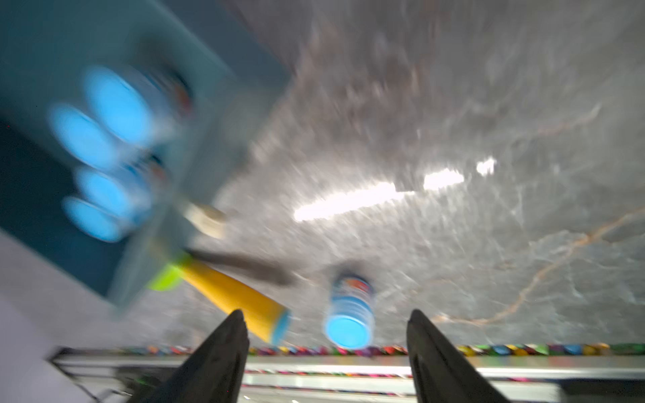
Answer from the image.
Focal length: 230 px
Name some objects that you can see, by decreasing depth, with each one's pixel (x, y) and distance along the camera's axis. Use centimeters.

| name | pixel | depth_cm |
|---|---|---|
| yellow bottle | [266, 318] | 16.0 |
| blue-capped bottle | [349, 324] | 15.1 |

